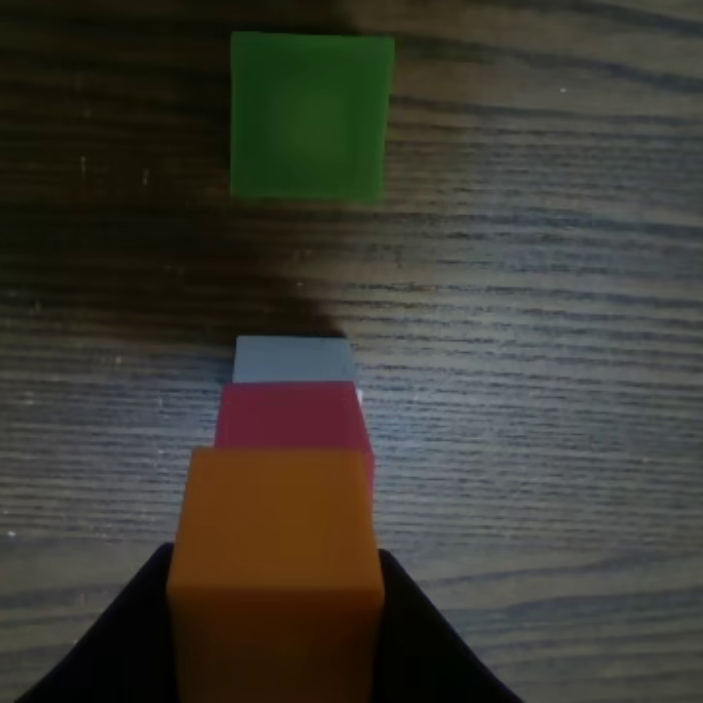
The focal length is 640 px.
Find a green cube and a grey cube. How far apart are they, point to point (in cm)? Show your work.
Green cube: pixel (311, 114), depth ≈ 10.5 cm
Grey cube: pixel (293, 360), depth ≈ 14.1 cm
Offset across the image ≈ 4.1 cm
Depth offset = 14.1 - 10.5 = 3.6 cm
Straight-line distance = sqrt(offset across the image^2 + depth offset^2) = sqrt(4.1^2 + 3.6^2) = 5.5 cm
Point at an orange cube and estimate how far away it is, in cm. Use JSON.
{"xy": [278, 557], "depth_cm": 7.8}
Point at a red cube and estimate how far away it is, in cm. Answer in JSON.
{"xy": [295, 418], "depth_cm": 11.5}
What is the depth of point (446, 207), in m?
0.138
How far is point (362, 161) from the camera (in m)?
0.108
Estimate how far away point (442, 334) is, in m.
0.150
